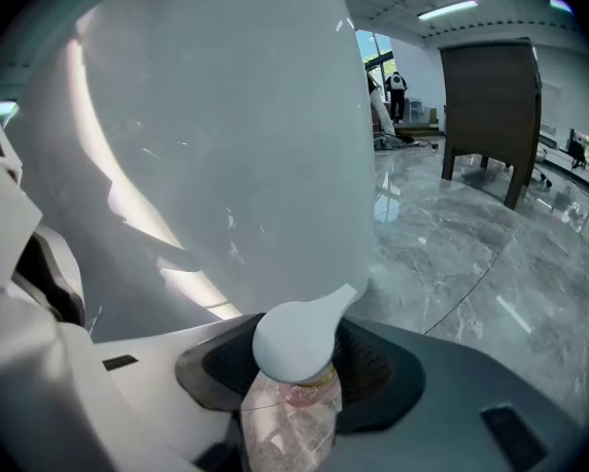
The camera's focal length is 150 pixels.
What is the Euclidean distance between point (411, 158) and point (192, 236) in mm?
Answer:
1666 millimeters
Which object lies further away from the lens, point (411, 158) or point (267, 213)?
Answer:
point (411, 158)
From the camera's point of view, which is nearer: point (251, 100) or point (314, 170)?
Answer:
point (251, 100)
